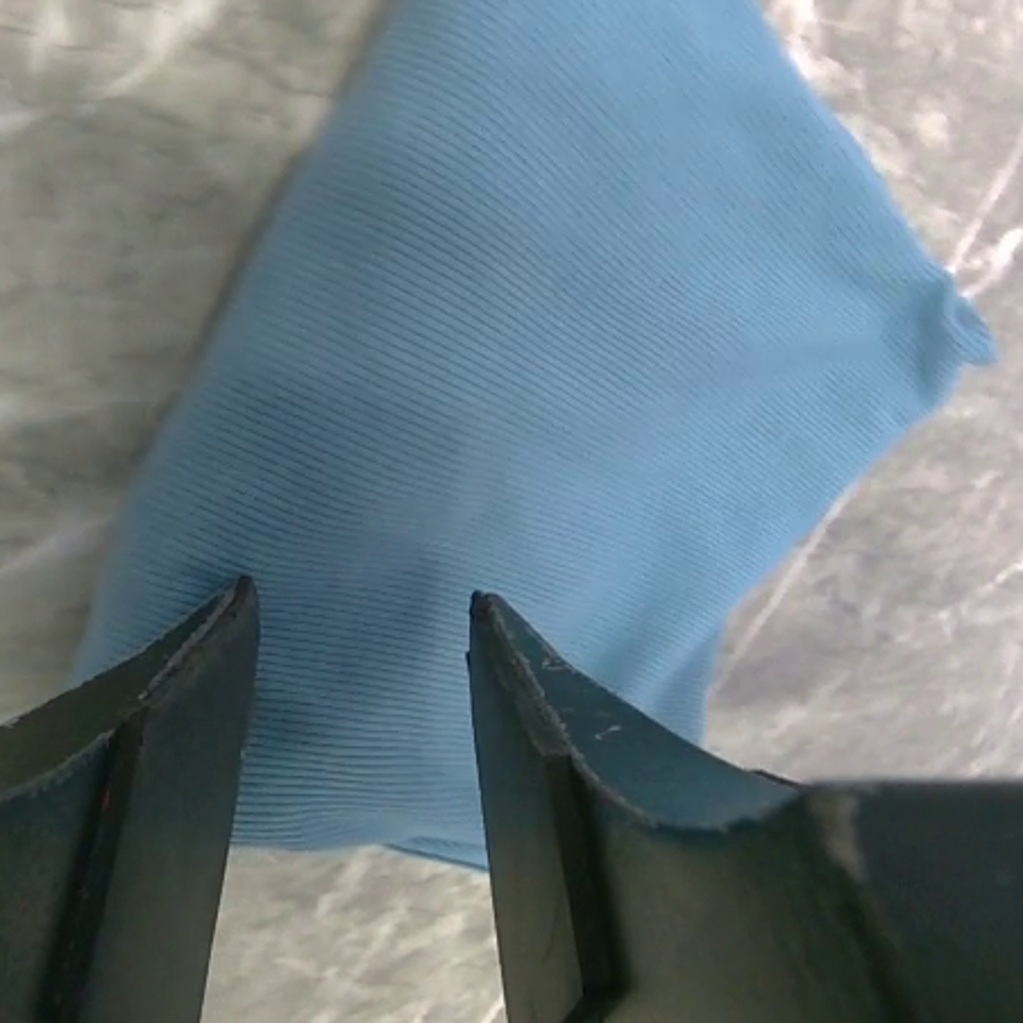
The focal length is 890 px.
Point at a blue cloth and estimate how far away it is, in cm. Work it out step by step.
Position in the image: (584, 314)
Edge pixels: (253, 744), (783, 53)
Apparent size = sqrt((783 - 253)^2 + (744 - 53)^2) = 871 px
Real size ≈ 16.8 cm
Depth = focal length * real size / apparent size = 890 * 16.8 / 871 = 17.2 cm
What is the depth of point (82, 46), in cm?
13.4
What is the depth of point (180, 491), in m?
0.152
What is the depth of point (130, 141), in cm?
14.3
